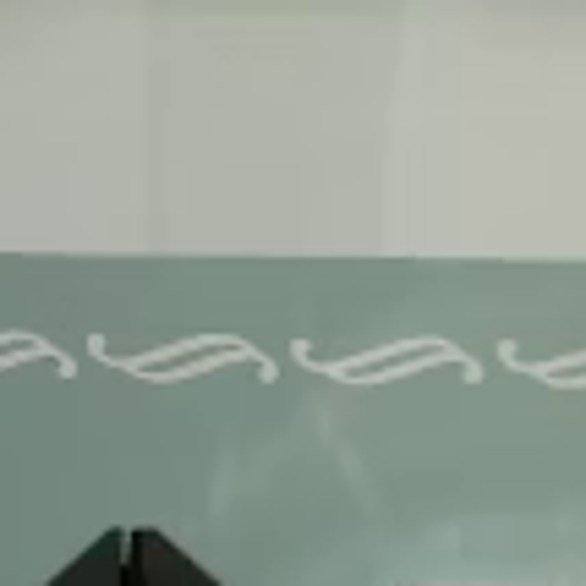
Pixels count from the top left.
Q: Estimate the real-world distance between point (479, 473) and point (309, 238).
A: 5.8 cm
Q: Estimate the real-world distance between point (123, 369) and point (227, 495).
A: 3.4 cm
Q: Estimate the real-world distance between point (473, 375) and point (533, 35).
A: 6.2 cm
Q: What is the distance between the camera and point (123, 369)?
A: 23.1 cm
